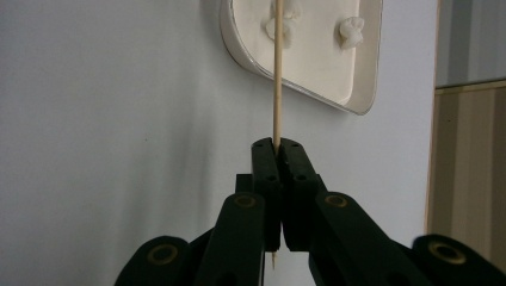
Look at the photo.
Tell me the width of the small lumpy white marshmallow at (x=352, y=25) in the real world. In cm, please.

1.6

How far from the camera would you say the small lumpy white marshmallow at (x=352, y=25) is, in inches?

7.7

